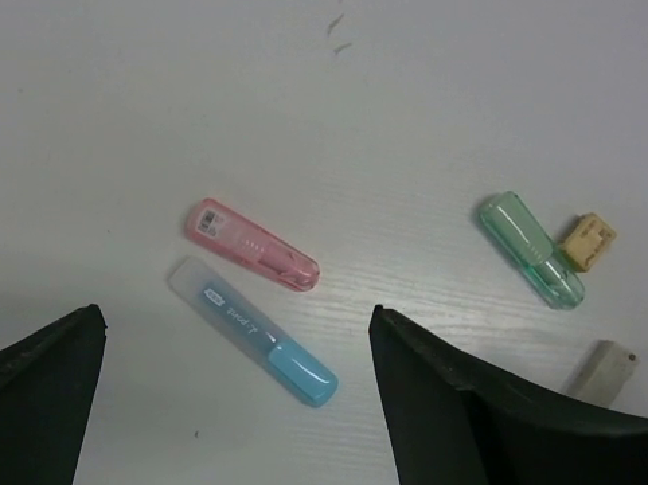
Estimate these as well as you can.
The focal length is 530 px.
Measured at the fingertips, my distance to the pink marker at column 217, row 227 is 0.170 metres.
